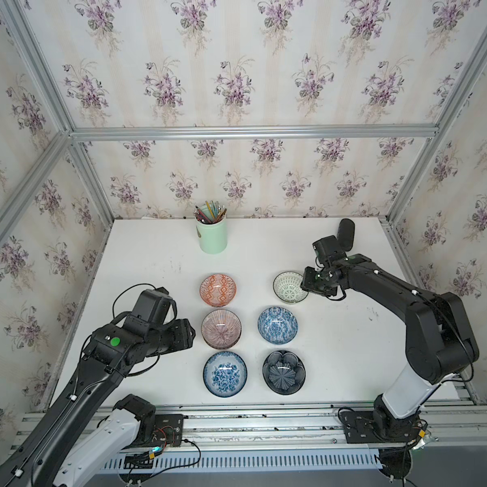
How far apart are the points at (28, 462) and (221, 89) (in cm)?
94.3
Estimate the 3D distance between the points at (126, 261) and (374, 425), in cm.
92.0
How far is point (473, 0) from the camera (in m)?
0.737
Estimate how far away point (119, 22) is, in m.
0.760
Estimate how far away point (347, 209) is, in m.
1.257
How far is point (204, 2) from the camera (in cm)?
73.7
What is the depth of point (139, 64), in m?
0.836
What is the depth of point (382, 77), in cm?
87.4
